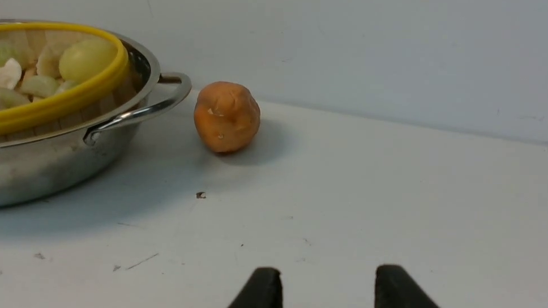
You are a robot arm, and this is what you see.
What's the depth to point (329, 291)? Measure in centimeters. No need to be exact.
I'd say 33 cm.
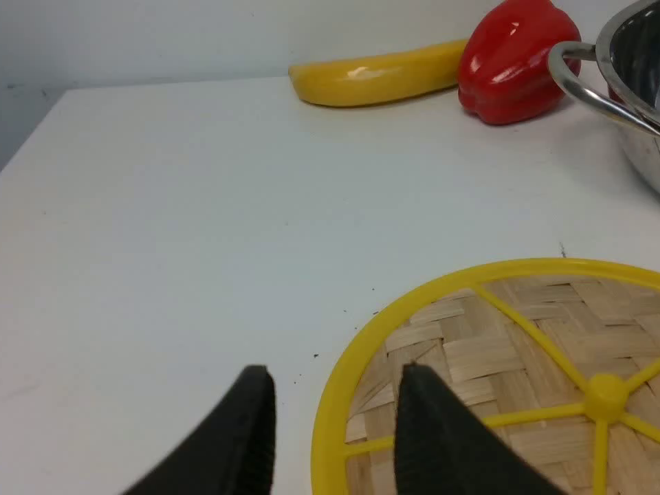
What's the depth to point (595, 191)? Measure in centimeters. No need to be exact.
I'd say 39 cm.
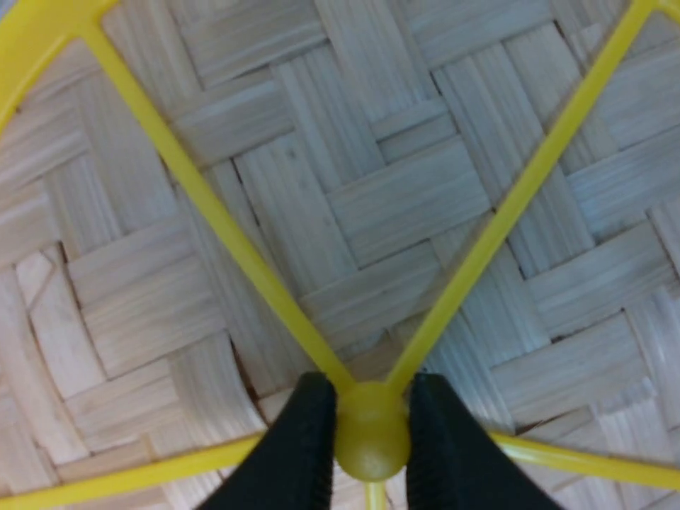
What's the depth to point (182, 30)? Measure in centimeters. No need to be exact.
I'd say 13 cm.
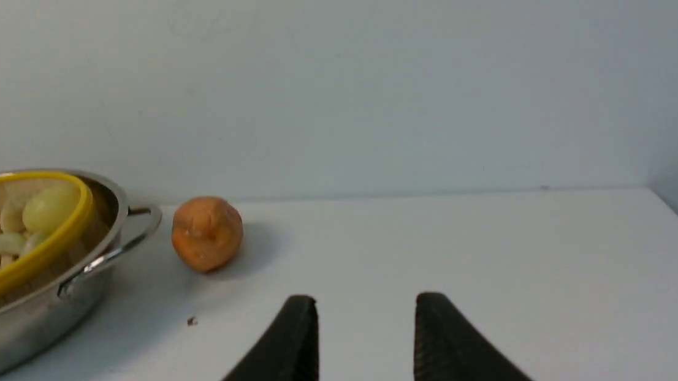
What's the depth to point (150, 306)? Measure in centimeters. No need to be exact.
I'd say 46 cm.
